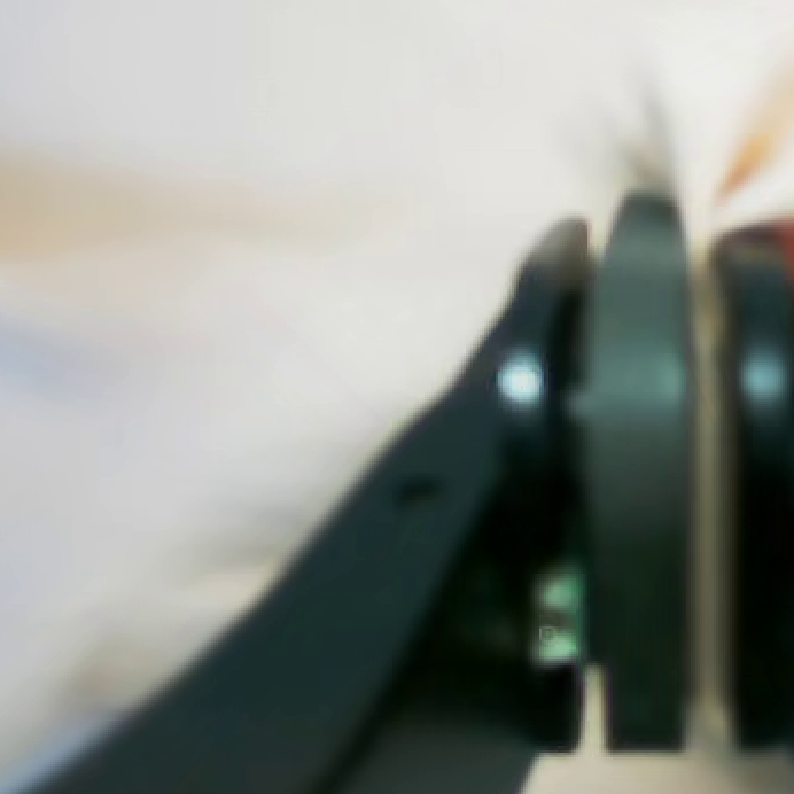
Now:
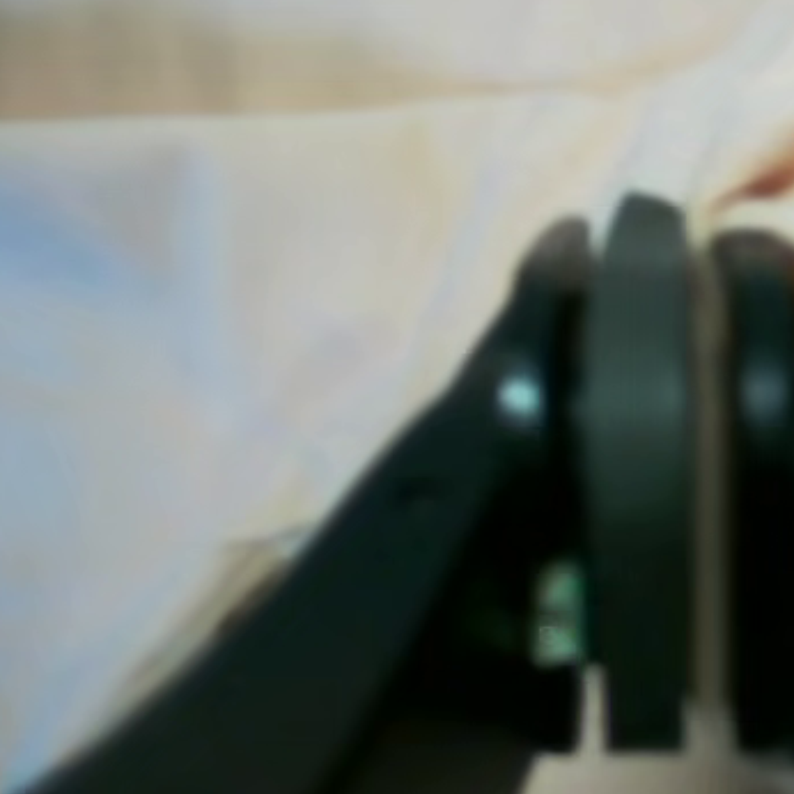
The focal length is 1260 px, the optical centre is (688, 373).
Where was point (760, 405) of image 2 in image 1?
on the gripper
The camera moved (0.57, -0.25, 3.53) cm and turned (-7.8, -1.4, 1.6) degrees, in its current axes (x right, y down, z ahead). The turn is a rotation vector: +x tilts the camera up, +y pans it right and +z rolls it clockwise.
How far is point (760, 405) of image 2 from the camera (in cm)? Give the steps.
In image 1: it moves with the camera, so can't triangulate
Depth: about 9.7 cm
